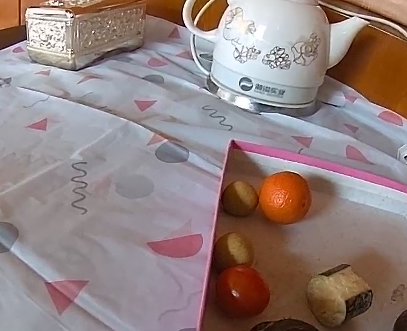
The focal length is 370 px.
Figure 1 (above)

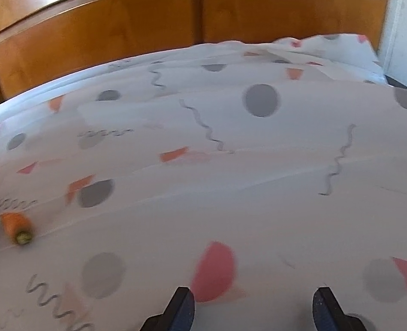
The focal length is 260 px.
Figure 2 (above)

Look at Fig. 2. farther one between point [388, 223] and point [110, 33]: point [110, 33]
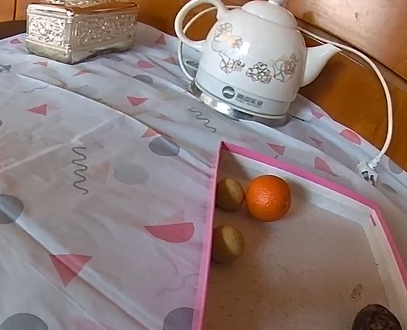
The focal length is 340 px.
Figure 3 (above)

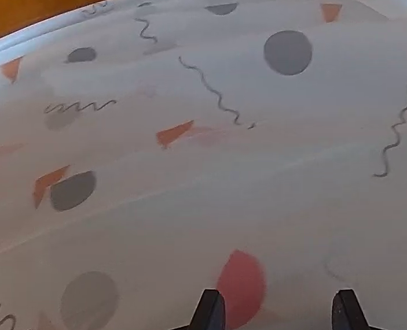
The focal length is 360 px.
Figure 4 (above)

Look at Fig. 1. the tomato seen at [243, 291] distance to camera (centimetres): 18
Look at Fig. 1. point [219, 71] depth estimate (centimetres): 47
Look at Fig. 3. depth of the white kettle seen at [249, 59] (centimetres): 42
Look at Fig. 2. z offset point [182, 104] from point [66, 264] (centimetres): 10
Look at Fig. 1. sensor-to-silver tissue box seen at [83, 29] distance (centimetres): 49
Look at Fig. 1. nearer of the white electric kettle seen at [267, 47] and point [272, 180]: point [272, 180]
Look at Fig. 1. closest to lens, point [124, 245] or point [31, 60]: point [124, 245]
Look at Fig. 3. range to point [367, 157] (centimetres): 50
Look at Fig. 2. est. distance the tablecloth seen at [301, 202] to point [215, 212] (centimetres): 6
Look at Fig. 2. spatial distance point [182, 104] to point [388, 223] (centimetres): 20
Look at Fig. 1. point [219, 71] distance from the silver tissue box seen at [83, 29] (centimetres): 20
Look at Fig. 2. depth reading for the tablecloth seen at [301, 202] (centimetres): 16
